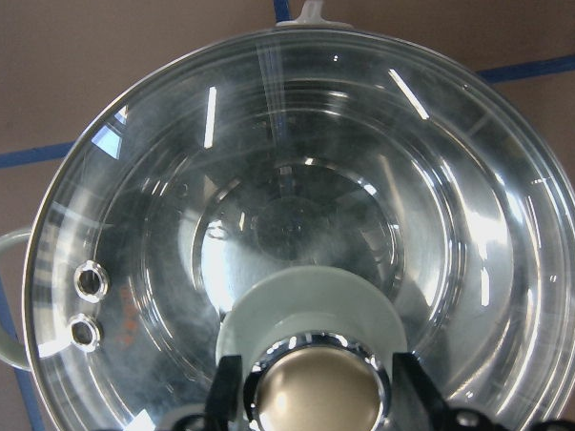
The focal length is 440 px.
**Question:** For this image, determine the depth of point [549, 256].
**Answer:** That's 19.1 centimeters.

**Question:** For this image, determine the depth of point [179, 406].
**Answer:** That's 22.5 centimeters.

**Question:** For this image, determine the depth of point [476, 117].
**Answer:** That's 18.4 centimeters.

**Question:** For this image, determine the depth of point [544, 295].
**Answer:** That's 19.6 centimeters.

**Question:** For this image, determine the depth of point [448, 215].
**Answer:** That's 23.3 centimeters.

